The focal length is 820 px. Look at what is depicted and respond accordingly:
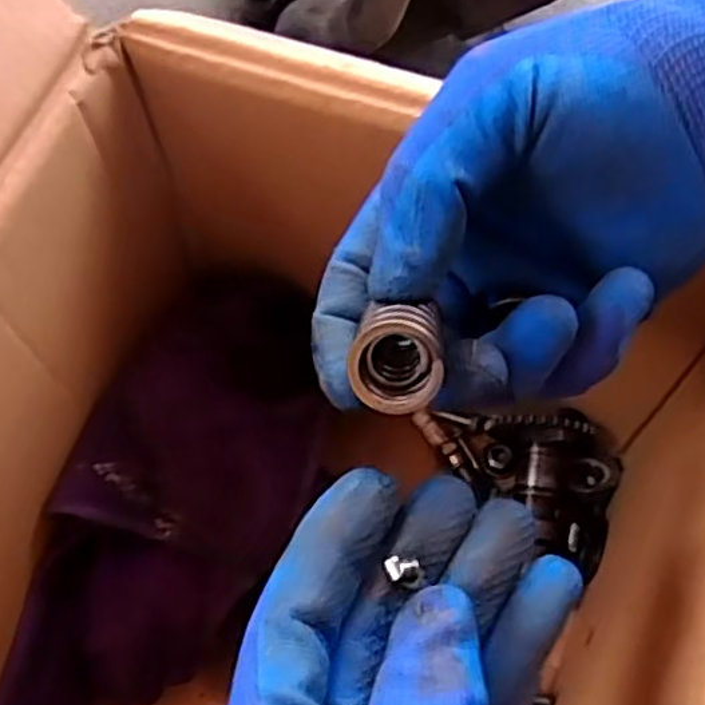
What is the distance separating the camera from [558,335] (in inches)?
9.03

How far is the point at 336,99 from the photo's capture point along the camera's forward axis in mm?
293

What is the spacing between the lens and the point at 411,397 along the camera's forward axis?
0.201m

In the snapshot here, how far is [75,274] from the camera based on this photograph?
0.323m

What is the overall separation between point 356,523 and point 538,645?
0.185 feet

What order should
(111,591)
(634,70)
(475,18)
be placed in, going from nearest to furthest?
(634,70) → (111,591) → (475,18)

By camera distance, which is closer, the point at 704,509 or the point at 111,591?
the point at 704,509

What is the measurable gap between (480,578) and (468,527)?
0.014 meters

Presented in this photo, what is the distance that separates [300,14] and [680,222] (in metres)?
0.253

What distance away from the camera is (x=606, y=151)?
0.210 meters

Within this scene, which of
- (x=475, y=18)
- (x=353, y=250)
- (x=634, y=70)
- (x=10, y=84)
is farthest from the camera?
(x=475, y=18)

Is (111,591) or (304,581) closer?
(304,581)

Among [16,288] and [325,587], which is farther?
[16,288]

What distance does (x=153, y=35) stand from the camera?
0.991 ft

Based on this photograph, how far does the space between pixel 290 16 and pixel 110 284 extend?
171mm

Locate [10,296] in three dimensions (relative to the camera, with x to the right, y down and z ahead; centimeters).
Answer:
(-11.9, -1.9, 28.9)

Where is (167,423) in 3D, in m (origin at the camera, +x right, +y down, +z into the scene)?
(-0.081, 0.031, 0.360)

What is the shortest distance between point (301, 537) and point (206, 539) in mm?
161

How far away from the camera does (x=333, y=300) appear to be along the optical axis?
241mm

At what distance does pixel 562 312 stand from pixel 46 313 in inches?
7.59

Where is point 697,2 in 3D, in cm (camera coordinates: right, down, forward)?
(8.9, -9.0, 21.9)

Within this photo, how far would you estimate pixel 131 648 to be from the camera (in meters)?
0.360

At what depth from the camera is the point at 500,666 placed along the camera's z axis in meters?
0.208
